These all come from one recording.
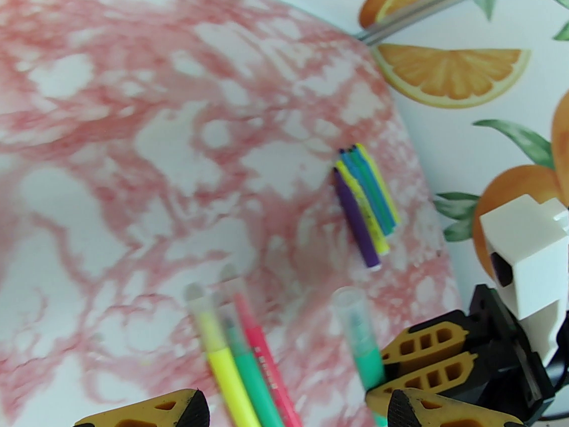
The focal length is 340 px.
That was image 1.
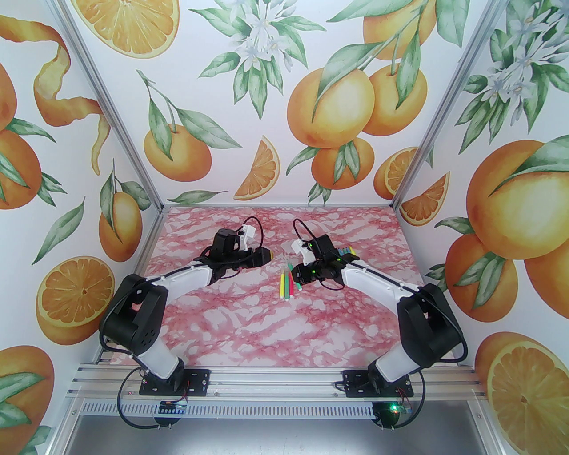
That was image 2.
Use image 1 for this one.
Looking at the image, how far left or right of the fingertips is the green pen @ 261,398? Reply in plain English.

The off-center distance of the green pen @ 261,398 from the gripper centerline is 1.6 centimetres to the left.

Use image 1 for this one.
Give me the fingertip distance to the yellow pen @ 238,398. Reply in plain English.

The yellow pen @ 238,398 sits 12.9 centimetres from the gripper's fingertips.

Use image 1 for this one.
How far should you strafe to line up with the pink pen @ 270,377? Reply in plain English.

The arm's lateral step to align the jaws with the pink pen @ 270,377 is 0.9 centimetres to the left.

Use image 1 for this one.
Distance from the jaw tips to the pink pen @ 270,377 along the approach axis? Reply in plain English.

Along the tool axis, the pink pen @ 270,377 sits beyond the tool tip by 9.6 centimetres.

